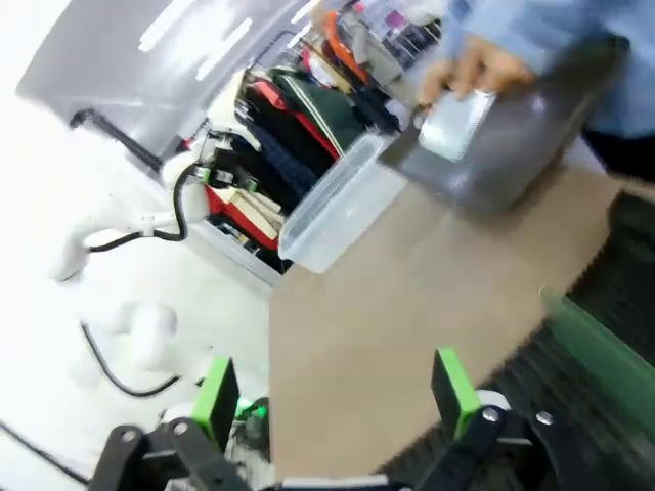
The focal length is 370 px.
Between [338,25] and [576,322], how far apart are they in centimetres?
338.8

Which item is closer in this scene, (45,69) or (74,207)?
(74,207)

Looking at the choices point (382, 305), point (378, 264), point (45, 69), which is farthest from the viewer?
point (45, 69)

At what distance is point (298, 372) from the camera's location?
0.618m

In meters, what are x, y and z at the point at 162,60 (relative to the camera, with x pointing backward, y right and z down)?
(-3.225, -1.729, -2.008)

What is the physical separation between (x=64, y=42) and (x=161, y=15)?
1125 mm

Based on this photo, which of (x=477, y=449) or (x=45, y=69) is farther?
(x=45, y=69)

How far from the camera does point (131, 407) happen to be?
5.687 feet

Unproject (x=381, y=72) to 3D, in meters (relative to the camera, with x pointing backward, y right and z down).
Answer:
(-2.928, 0.463, -1.572)

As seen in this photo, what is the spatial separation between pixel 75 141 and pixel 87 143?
0.322 ft

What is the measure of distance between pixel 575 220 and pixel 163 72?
4270 mm

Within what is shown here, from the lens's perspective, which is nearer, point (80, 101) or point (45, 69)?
point (45, 69)

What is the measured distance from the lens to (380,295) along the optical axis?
0.571 metres

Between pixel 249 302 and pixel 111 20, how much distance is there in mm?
2163

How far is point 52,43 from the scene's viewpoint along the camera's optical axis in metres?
1.470

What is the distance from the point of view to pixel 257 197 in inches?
79.54

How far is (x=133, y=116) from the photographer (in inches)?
144.30

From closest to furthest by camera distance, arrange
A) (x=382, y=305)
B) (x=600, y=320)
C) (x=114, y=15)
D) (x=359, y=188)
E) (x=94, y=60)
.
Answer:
(x=600, y=320)
(x=382, y=305)
(x=359, y=188)
(x=114, y=15)
(x=94, y=60)

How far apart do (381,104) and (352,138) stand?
74.04 inches

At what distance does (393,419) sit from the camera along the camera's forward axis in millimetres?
374

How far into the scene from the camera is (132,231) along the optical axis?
85.7cm

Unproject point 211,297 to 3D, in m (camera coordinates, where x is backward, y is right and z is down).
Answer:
(-2.011, -0.658, 0.249)

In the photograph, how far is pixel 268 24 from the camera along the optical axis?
5.471m
